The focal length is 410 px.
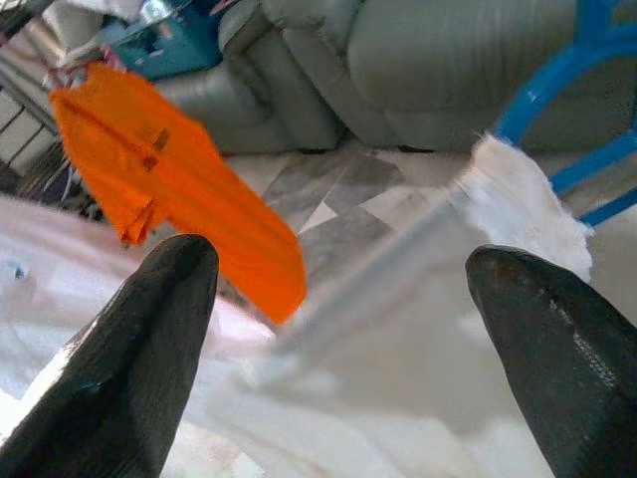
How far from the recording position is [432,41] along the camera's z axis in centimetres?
83.9

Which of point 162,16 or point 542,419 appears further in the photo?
point 162,16

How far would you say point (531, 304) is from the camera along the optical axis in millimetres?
77

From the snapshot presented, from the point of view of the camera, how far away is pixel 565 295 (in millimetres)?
71

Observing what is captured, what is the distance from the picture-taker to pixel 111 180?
0.634 m

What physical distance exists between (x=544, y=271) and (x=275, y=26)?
111.9cm

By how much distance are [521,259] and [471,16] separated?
2.868ft

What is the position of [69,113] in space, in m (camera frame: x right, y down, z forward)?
(-0.414, -0.202, 0.656)

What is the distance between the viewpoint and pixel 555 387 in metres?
0.070

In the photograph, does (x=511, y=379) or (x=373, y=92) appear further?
(x=373, y=92)

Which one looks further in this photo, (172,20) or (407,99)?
(172,20)

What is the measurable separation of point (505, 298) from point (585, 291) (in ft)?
0.058

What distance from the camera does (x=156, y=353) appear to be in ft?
0.213

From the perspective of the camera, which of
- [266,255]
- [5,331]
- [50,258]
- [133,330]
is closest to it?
[133,330]

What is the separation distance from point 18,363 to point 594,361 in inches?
27.14

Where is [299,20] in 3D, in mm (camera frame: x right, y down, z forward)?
(-56, -510, 949)

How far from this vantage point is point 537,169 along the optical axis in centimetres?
17.9

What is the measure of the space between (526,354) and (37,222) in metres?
0.906

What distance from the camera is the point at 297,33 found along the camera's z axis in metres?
0.994

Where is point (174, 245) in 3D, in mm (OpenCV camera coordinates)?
(-33, 2, 91)

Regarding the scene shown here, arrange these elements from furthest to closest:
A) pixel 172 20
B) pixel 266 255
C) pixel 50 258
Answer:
pixel 172 20, pixel 266 255, pixel 50 258

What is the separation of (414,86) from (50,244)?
81.6 cm

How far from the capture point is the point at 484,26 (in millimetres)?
781
